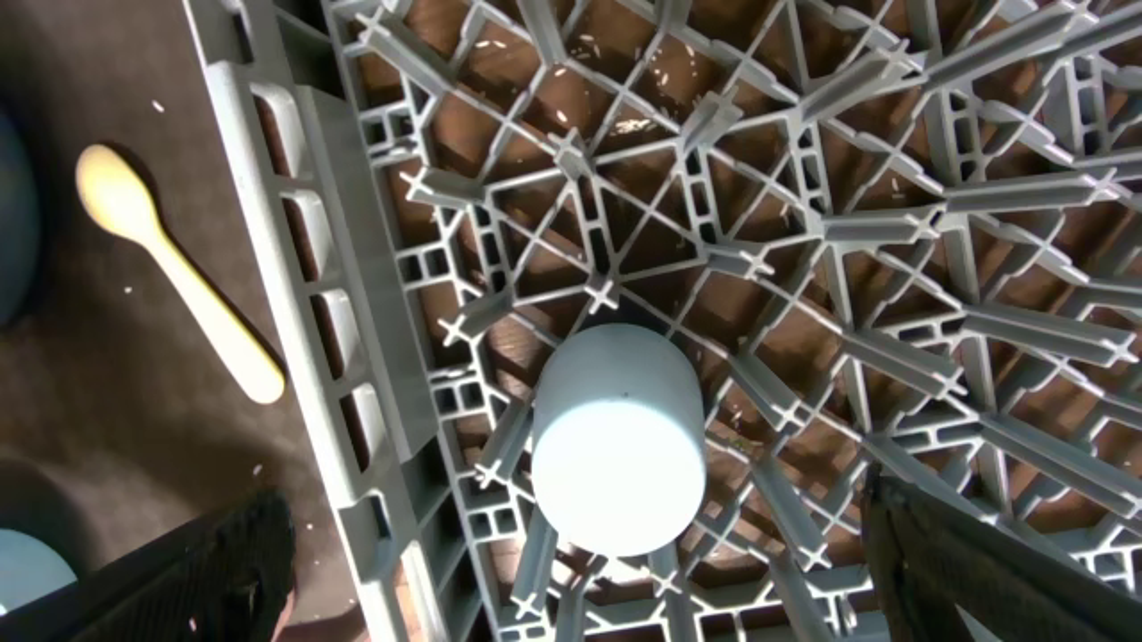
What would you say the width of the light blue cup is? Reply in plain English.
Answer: 5.6 cm or so.
